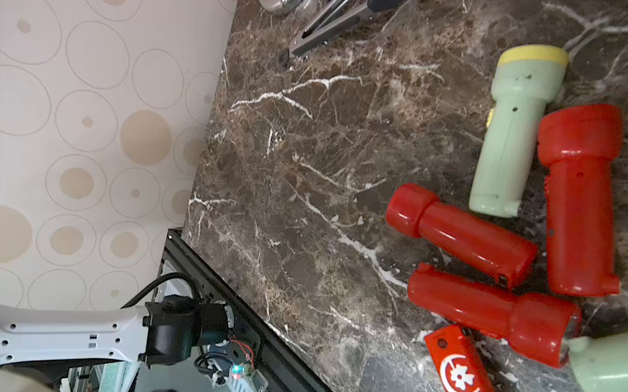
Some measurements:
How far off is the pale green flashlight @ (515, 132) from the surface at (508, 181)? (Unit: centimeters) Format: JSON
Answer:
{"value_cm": 3.6}
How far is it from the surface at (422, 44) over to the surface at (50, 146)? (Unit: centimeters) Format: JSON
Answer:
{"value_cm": 61.9}
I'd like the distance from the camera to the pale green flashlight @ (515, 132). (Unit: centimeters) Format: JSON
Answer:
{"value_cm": 30.0}
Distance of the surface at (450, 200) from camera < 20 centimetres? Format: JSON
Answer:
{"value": false}
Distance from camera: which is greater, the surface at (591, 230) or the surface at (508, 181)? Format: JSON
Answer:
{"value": "surface at (508, 181)"}
